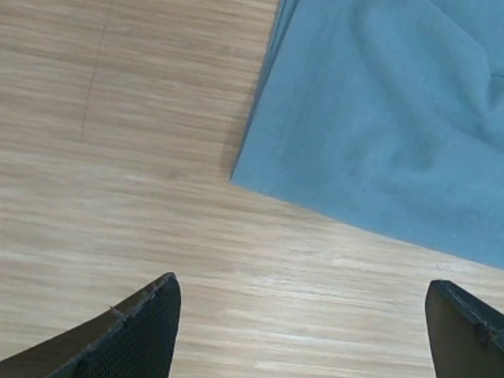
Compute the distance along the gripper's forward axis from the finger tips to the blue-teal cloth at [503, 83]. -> 165 millimeters
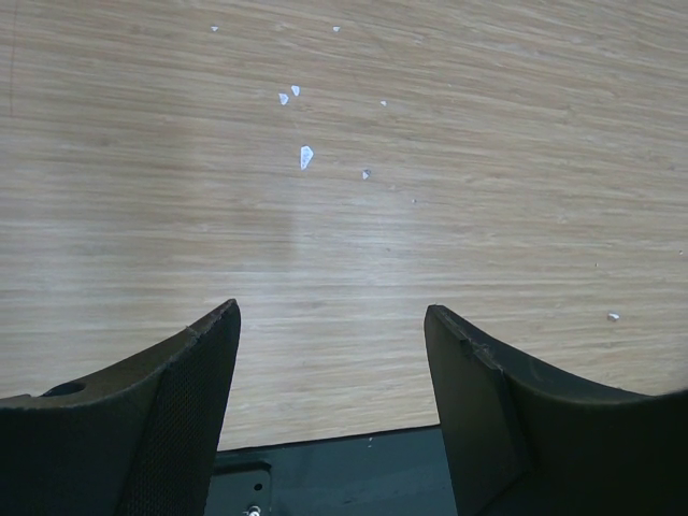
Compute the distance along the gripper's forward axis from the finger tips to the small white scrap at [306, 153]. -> 168 millimeters
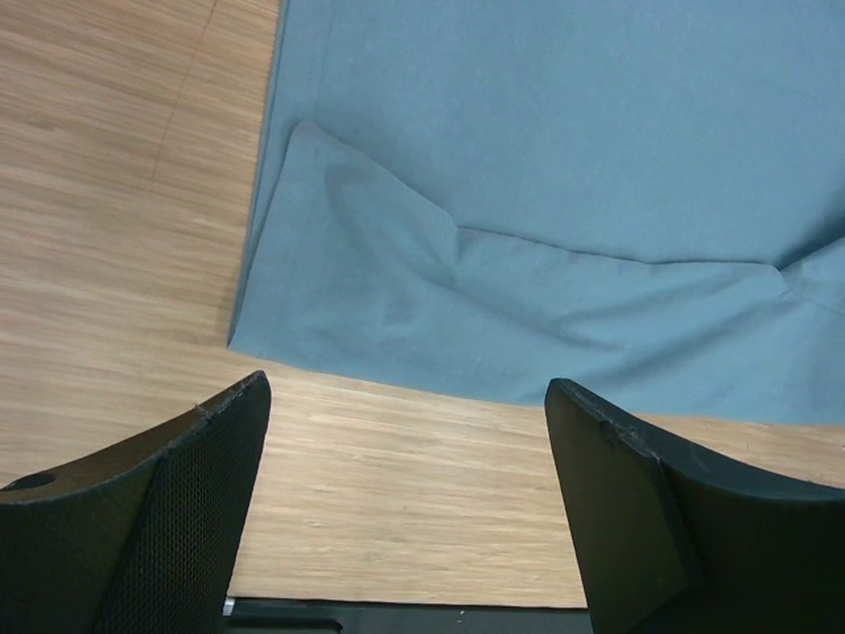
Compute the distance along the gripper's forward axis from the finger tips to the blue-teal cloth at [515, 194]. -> 190 millimeters
